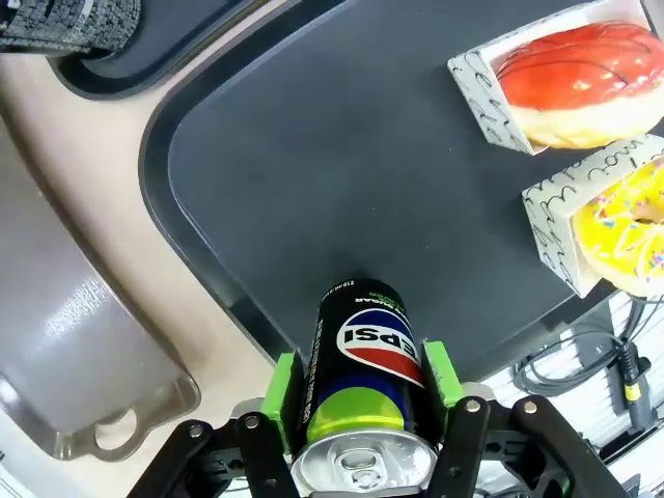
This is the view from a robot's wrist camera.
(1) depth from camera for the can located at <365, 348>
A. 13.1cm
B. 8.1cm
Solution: A. 13.1cm
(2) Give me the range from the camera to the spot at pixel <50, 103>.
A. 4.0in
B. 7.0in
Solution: B. 7.0in
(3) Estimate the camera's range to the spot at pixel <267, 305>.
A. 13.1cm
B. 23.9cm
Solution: B. 23.9cm
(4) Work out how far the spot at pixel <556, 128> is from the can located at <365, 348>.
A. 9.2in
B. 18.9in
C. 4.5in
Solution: C. 4.5in
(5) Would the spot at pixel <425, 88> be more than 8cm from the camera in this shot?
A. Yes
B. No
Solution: A. Yes
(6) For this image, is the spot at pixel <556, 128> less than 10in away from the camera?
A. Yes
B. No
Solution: A. Yes
